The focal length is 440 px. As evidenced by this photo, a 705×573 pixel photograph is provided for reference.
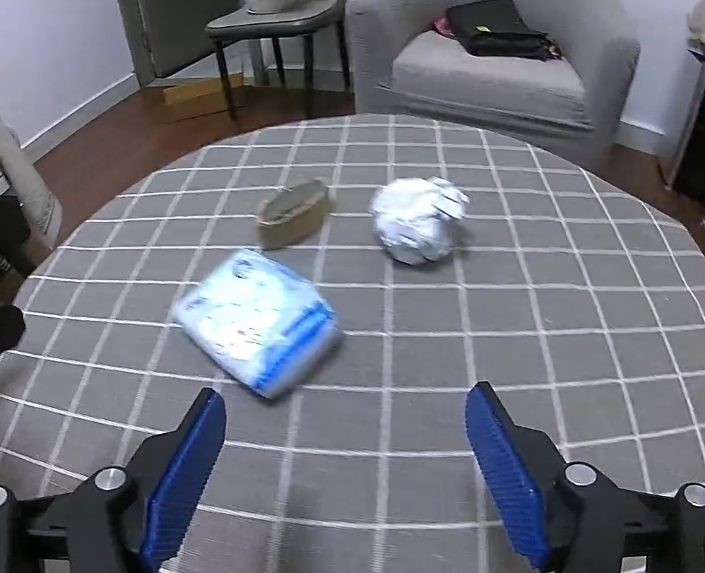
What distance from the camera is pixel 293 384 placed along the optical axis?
0.659 ft

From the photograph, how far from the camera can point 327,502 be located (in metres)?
0.162

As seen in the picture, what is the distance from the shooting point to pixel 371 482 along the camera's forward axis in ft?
0.549

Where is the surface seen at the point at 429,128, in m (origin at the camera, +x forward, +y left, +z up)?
(0.368, -0.069, 0.141)

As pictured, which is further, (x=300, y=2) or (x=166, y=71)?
(x=166, y=71)

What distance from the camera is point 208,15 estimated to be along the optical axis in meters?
2.268

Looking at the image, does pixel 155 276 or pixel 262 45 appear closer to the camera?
pixel 155 276

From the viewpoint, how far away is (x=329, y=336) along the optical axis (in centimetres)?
20.6

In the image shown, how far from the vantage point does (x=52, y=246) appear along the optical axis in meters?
0.655

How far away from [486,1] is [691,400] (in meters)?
1.379

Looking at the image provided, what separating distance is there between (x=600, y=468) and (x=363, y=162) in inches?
10.62

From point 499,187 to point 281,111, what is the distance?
4.962 ft

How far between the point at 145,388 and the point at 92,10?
2347mm

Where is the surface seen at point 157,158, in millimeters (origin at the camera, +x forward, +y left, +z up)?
(1441, 722, 470)

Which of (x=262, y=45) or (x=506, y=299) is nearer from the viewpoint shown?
(x=506, y=299)

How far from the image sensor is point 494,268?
9.77 inches

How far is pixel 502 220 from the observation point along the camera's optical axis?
27.8 centimetres

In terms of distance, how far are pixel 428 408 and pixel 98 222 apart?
282 millimetres

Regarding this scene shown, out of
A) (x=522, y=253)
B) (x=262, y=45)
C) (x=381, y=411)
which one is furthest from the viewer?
(x=262, y=45)

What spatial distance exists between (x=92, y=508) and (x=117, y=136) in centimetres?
200.5

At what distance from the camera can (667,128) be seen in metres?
1.220

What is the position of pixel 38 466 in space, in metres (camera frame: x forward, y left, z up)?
(0.166, 0.161, -0.094)

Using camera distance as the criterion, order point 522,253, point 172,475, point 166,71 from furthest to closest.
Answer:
1. point 166,71
2. point 522,253
3. point 172,475
